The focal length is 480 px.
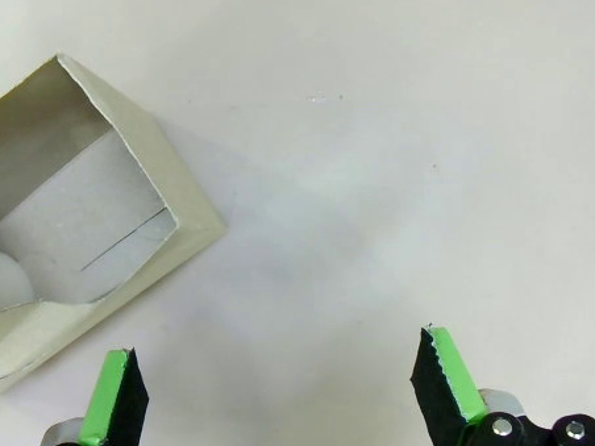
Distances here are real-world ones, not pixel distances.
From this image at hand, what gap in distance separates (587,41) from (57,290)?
0.35 metres

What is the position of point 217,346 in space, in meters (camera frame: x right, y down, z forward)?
(-0.040, 0.064, 0.238)

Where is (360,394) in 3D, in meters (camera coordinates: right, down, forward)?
(0.033, 0.087, 0.233)

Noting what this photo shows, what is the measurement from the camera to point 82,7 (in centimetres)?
25.7

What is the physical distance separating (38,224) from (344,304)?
0.18 m

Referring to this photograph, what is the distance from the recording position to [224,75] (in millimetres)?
248

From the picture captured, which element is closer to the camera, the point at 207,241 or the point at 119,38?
the point at 207,241

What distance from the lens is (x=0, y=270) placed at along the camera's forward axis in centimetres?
22.2

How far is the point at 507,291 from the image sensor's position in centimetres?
23.2

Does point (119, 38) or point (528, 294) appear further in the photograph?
point (119, 38)

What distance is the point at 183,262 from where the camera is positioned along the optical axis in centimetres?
24.2

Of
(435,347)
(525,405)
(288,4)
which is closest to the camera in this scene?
(435,347)

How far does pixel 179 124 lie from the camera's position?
248 mm

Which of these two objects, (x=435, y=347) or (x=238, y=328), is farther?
(x=238, y=328)

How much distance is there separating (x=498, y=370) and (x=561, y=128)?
0.447 feet

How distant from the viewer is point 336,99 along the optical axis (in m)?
0.24

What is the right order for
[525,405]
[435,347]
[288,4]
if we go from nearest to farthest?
1. [435,347]
2. [525,405]
3. [288,4]

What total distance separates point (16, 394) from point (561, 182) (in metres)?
0.34

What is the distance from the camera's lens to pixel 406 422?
230 mm

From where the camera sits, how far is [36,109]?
18.1 cm

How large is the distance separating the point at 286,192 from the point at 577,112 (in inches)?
6.84

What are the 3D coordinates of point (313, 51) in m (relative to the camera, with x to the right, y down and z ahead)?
(0.010, -0.092, 0.247)

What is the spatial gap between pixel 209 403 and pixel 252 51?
7.49 inches
